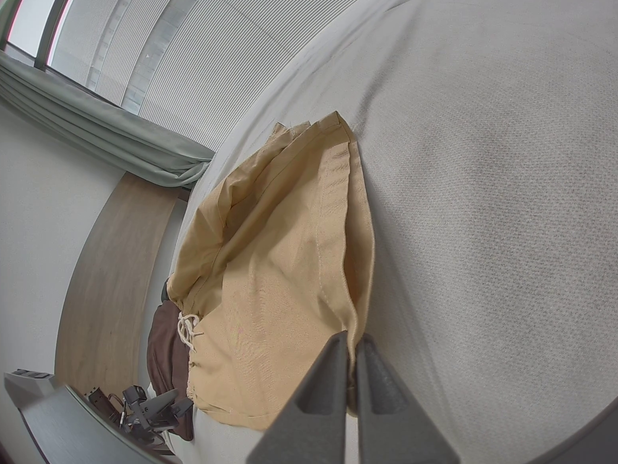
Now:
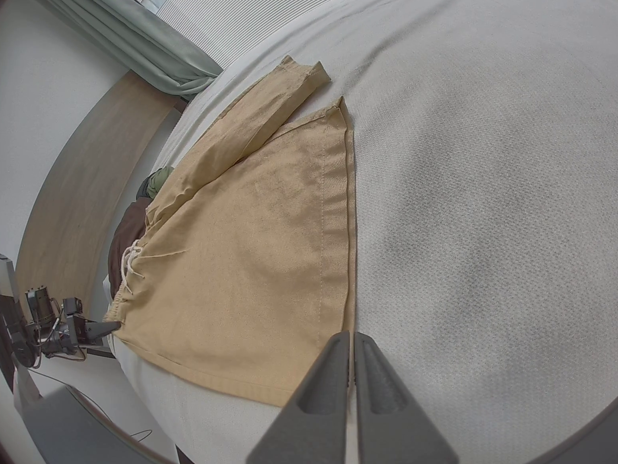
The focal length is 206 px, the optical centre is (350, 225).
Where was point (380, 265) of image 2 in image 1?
[470, 392]
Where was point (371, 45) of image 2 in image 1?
[356, 96]
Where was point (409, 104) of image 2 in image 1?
[438, 165]
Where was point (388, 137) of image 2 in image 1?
[429, 218]
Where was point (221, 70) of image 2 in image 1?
[213, 153]
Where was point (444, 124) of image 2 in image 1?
[494, 184]
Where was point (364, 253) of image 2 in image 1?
[447, 381]
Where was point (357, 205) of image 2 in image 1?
[421, 321]
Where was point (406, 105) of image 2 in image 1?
[434, 167]
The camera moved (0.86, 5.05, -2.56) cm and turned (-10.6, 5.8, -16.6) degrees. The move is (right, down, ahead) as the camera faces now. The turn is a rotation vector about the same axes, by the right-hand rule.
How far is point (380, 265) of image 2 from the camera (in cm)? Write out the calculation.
Match in image 1: (470, 392)
Lens distortion: too large to triangulate
Estimated depth ≈ 11.2 cm
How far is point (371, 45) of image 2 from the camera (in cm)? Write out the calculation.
Match in image 1: (356, 96)
Lens distortion: too large to triangulate
Estimated depth ≈ 21.3 cm
